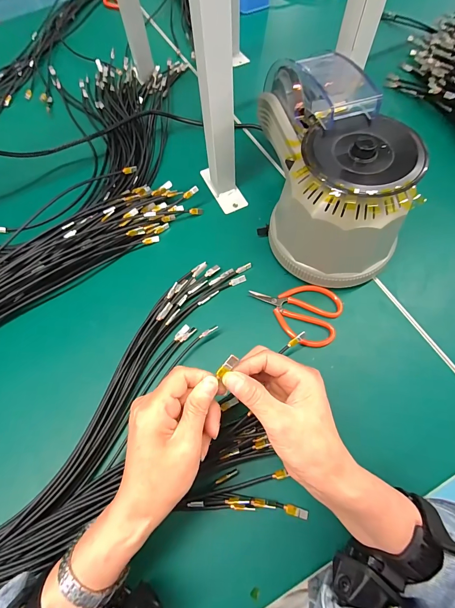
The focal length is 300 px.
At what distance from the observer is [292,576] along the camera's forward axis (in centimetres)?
28.0

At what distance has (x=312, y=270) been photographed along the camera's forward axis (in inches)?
14.68

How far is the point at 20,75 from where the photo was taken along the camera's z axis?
0.628 m

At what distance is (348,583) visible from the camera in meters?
0.234

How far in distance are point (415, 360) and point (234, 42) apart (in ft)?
2.237

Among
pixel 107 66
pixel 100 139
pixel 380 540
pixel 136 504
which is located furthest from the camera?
pixel 107 66

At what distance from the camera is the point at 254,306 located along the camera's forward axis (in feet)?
1.276

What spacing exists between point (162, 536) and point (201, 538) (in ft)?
0.129

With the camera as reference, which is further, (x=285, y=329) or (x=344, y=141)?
(x=285, y=329)

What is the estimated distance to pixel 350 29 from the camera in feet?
1.160

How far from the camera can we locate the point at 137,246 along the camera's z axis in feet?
1.423

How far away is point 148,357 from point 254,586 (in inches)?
9.63

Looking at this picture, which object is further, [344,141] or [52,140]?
[52,140]

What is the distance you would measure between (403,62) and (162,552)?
88.0cm

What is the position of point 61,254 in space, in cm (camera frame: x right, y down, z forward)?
(-21.8, -6.5, 39.5)

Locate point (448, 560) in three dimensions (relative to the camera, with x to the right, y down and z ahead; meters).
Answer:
(0.164, 0.190, 0.224)

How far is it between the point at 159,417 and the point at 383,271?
34.6 centimetres

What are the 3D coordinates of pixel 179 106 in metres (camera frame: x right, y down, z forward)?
(-0.090, -0.369, 0.565)

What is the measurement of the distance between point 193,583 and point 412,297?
0.398m

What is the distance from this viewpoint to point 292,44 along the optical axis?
2.127ft

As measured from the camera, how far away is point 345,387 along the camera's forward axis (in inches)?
14.03

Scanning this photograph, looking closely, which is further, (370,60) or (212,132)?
(370,60)

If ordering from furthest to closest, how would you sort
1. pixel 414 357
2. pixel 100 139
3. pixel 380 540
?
pixel 100 139 → pixel 414 357 → pixel 380 540
